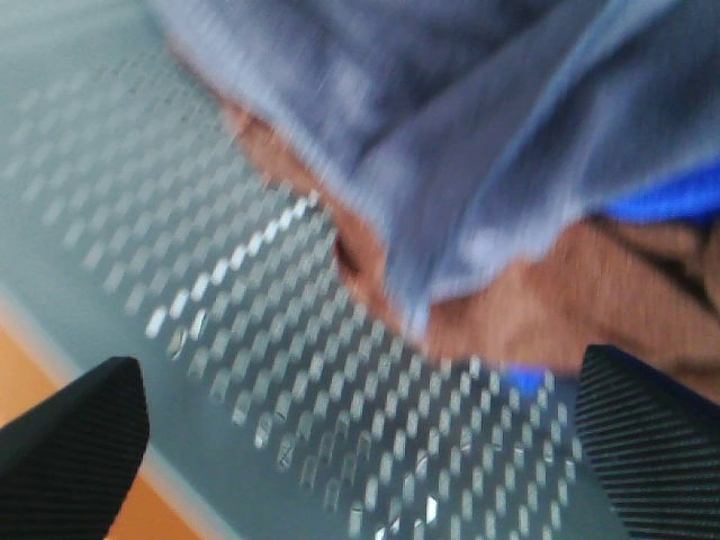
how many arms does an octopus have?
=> Eight
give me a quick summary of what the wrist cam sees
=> A blurry close-up of bluish-grey, brown and bright blue cloth items in a grey perforated basket, with two dark gripper fingers at the lower corners and an orange surface at the lower left.
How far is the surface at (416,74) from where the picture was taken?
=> About 18.2 centimeters.
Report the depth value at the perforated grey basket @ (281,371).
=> About 22.2 centimeters.
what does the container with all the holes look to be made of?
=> Probably plastic
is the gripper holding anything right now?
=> No, it looks empty
